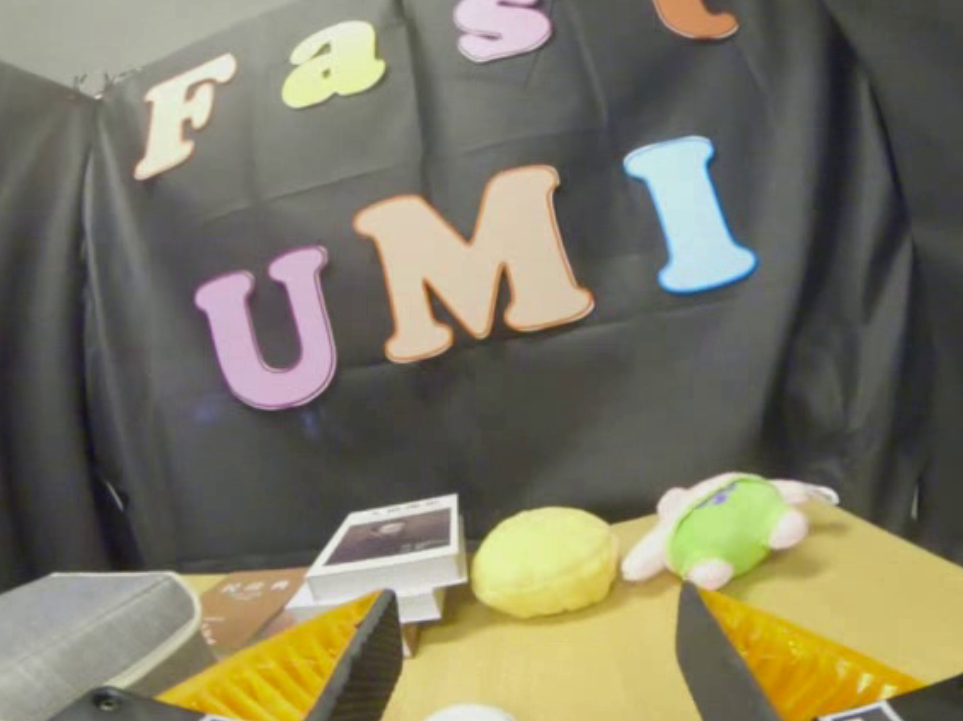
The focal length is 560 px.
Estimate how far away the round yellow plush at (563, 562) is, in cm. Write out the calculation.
Actual span ~ 15.5 cm
Opposite edges: (472, 562), (616, 562)
Span in the image = 616 - 472 = 144 px
Distance from the camera = focal length * actual span / span in the image = 560 * 15.5 / 144 = 60.3 cm
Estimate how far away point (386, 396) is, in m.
1.06
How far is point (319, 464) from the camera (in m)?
1.07
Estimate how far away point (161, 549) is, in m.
0.98
